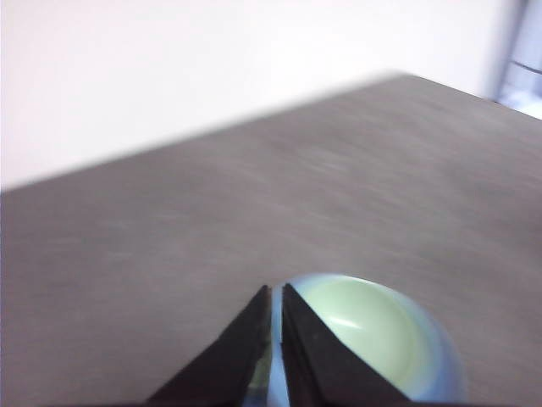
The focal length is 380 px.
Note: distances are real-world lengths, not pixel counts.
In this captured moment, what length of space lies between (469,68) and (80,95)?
123.9cm

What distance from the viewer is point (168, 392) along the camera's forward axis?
70 millimetres

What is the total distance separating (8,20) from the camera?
0.561m

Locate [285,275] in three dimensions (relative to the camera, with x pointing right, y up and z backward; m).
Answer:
(0.011, -0.098, -0.521)

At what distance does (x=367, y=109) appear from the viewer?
967 millimetres

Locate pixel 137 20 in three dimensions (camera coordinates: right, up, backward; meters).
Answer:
(-0.241, 0.316, -0.668)

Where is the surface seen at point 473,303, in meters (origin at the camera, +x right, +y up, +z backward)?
(0.247, -0.125, -0.486)

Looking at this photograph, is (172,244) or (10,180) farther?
(10,180)

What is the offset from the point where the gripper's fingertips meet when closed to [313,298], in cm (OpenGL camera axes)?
(4.2, -8.2, -32.9)

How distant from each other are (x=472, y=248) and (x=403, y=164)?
0.793 feet

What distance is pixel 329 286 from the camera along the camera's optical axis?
18.21 inches

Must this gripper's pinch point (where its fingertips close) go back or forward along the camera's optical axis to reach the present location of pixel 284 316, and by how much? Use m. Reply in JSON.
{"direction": "back", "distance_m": 0.023}

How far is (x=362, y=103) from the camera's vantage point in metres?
0.995

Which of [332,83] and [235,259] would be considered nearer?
[235,259]

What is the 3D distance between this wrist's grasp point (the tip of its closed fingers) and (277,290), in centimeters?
38.8

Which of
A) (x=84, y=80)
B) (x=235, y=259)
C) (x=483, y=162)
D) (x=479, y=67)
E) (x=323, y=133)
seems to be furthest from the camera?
(x=479, y=67)

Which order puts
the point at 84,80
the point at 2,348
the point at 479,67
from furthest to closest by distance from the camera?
1. the point at 479,67
2. the point at 84,80
3. the point at 2,348

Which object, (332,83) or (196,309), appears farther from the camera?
(332,83)

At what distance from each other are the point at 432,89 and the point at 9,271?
105.4cm

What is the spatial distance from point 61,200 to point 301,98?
0.602 meters

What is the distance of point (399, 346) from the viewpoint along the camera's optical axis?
407mm

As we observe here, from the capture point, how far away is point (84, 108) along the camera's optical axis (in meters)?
0.683

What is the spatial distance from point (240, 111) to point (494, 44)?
0.978m

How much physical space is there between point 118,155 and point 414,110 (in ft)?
2.299

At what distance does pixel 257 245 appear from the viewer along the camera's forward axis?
0.570 meters

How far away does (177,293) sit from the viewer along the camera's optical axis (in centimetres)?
49.7

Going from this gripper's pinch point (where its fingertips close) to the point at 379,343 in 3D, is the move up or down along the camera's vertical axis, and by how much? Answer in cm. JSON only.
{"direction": "down", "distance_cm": 11.9}
